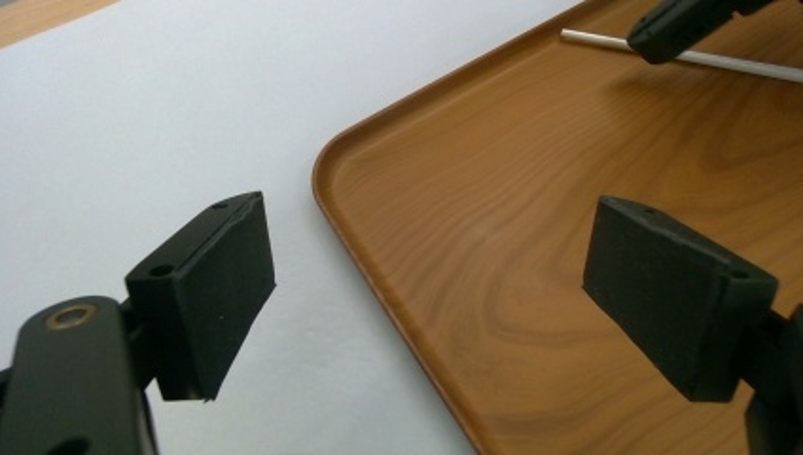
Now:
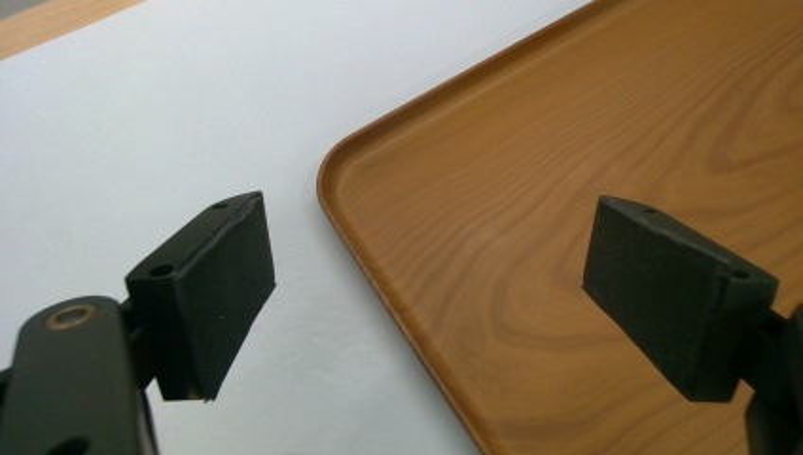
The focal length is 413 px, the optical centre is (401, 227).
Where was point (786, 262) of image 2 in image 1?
[778, 260]
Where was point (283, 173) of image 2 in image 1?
[278, 168]
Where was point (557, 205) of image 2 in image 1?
[552, 202]
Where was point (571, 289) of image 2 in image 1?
[565, 285]
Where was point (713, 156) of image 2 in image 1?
[707, 154]
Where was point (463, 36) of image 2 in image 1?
[460, 32]
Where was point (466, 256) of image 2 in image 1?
[461, 252]
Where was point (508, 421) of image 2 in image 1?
[501, 416]
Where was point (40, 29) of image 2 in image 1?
[34, 20]
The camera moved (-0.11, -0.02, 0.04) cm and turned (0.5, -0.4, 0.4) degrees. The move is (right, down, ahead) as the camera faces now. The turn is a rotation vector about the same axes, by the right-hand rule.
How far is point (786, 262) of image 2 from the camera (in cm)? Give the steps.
Match in image 1: (778, 260)
Lens distortion: small
With the camera's turn undone = (778, 260) rotated by (-0.5, 0.4, -0.4) degrees = (784, 261)
Parallax in x = 784 - 786 = -2 px, too small to triangulate
Estimated depth ≈ 18.6 cm
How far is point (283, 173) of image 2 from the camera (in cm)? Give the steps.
Match in image 1: (278, 168)
Lens distortion: small
With the camera's turn undone = (278, 168) rotated by (-0.5, 0.4, -0.4) degrees = (281, 173)
Parallax in x = 281 - 283 = -2 px, too small to triangulate
Estimated depth ≈ 23.4 cm
